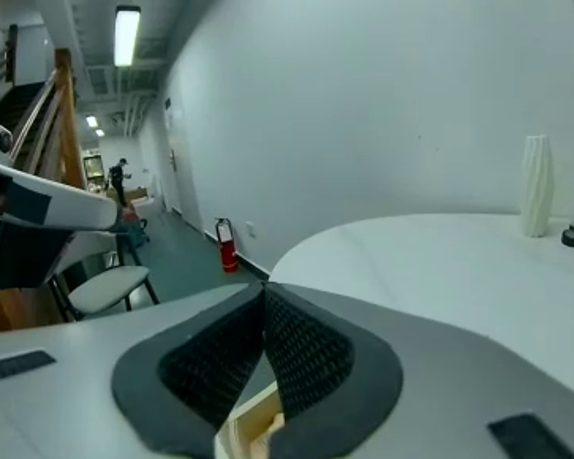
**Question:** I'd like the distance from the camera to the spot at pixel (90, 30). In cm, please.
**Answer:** Around 139.8 cm

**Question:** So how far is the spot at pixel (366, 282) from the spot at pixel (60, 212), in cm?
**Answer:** Around 43.4 cm

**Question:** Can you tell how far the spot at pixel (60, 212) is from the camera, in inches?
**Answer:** Around 4.3 in

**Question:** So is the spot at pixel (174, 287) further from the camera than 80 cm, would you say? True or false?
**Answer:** True

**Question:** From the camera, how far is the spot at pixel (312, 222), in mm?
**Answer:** Around 1153 mm

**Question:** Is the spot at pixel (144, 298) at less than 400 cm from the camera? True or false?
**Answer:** True

